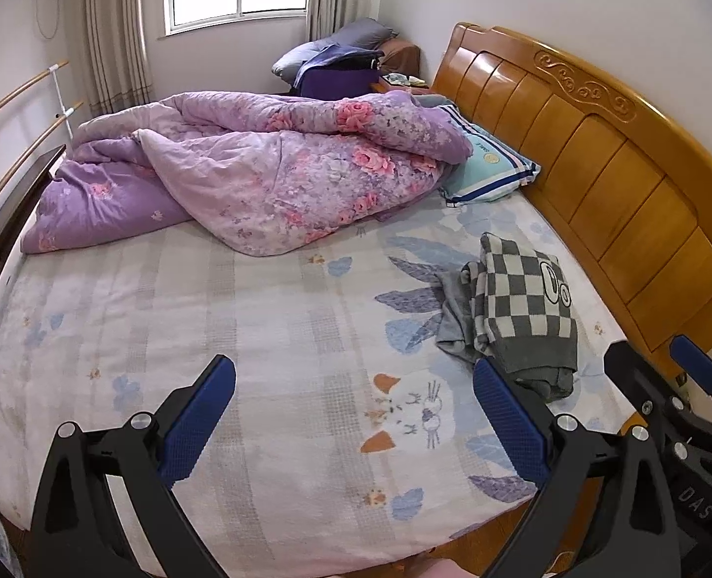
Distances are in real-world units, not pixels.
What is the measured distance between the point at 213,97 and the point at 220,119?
0.12m

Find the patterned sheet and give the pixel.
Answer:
[206,321]

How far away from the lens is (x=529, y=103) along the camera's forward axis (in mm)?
866

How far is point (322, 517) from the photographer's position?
0.41m

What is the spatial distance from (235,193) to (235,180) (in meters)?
0.04

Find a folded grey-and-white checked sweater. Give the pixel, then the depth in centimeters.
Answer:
[527, 302], 58.5 centimeters

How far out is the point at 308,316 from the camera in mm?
657

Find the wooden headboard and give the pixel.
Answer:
(626, 173)

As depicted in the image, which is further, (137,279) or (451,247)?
(451,247)

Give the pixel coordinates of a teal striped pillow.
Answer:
(493, 173)

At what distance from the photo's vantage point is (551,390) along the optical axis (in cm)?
53.2

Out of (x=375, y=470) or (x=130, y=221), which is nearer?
(x=375, y=470)

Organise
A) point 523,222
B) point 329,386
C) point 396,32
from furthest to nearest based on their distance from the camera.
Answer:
point 396,32
point 523,222
point 329,386

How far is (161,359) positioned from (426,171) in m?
0.85

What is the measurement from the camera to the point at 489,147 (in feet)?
3.28

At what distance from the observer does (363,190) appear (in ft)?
2.47

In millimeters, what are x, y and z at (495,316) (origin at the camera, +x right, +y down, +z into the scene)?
(287, 59, 578)

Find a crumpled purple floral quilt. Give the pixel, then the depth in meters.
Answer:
(265, 173), 0.757 meters

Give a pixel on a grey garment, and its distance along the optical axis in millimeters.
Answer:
(453, 311), 663 millimeters

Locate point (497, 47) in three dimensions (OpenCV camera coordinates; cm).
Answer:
(63.7, -106.5, 91.9)

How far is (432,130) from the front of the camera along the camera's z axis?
0.74 meters

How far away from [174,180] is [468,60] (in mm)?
1404

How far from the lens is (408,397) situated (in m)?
0.56
